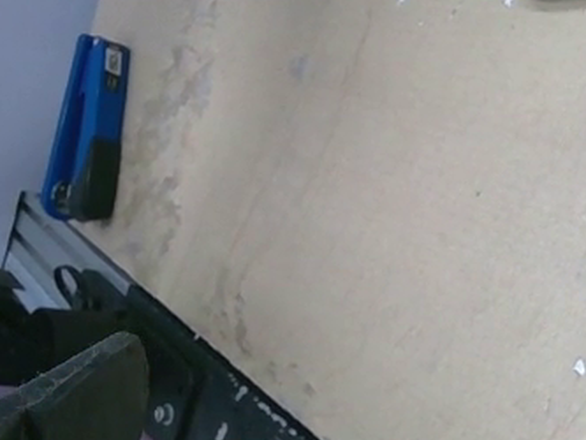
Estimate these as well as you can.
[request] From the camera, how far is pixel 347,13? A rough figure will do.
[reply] 43 cm
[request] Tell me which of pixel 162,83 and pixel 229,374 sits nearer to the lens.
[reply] Pixel 229,374
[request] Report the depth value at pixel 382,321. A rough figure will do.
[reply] 37 cm
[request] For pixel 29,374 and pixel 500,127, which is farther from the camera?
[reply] Pixel 29,374
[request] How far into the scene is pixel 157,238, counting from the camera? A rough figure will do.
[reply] 56 cm
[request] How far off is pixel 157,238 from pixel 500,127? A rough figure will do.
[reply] 30 cm
